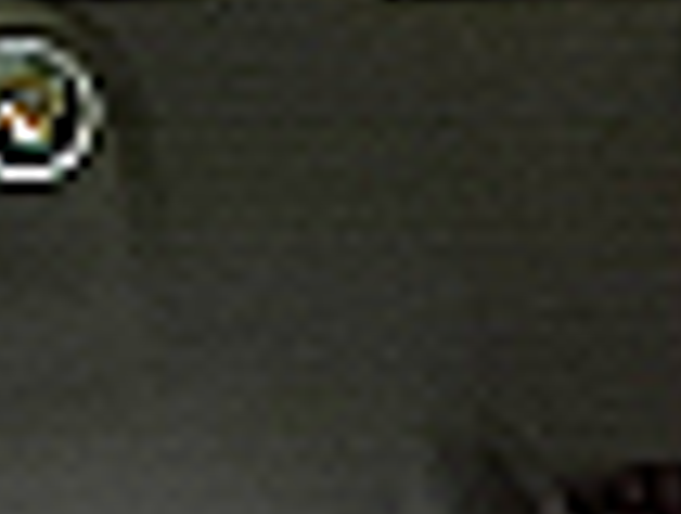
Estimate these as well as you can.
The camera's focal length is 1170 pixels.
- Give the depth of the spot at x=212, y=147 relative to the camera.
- 46.5cm
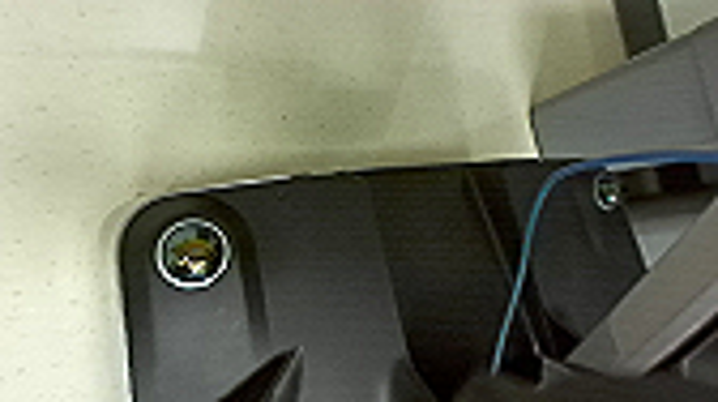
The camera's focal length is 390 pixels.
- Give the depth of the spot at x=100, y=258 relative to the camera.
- 52.8cm
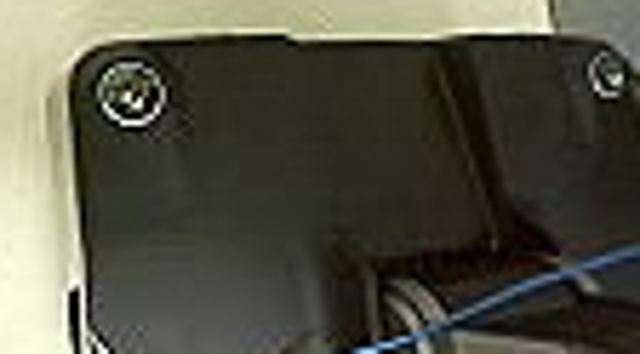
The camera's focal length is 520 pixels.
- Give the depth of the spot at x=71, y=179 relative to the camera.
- 39.7cm
